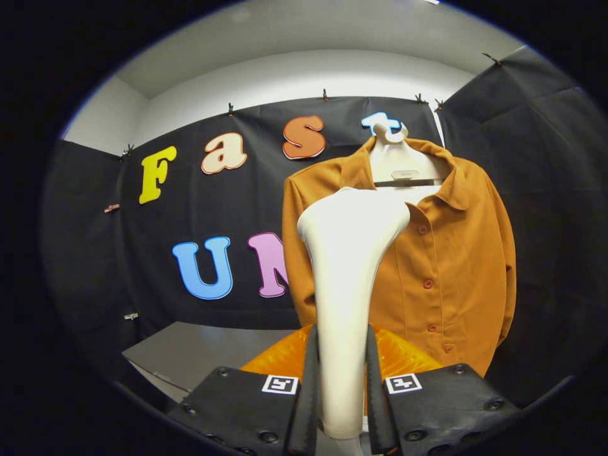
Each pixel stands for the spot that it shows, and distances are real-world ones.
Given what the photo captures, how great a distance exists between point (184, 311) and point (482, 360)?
4.049ft

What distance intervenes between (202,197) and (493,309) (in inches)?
44.79

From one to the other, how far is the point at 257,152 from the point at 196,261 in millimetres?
656

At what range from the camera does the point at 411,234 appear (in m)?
0.285

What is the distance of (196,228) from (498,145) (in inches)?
59.49

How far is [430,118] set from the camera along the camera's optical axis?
0.958 metres

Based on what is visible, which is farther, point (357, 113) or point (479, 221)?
point (357, 113)

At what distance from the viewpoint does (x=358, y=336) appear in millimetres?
104

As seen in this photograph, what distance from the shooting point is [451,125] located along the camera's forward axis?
2.955 ft

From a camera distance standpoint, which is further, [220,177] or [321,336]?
[220,177]

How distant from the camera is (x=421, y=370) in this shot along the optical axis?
0.061m

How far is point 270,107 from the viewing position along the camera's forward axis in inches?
36.62

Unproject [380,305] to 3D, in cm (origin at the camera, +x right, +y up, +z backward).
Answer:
(11.4, -13.8, -28.3)

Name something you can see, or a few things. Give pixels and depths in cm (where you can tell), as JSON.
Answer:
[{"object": "shirt", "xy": [439, 253], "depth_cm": 28.0}, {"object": "hanger", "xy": [403, 168]}, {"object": "white garment steamer", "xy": [344, 278]}]

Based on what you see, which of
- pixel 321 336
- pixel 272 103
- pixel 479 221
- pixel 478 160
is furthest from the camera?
pixel 272 103

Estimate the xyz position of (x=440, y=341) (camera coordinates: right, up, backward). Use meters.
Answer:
(0.227, -0.229, -0.250)

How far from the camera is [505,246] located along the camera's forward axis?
26.3 centimetres

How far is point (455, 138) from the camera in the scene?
89.7 cm
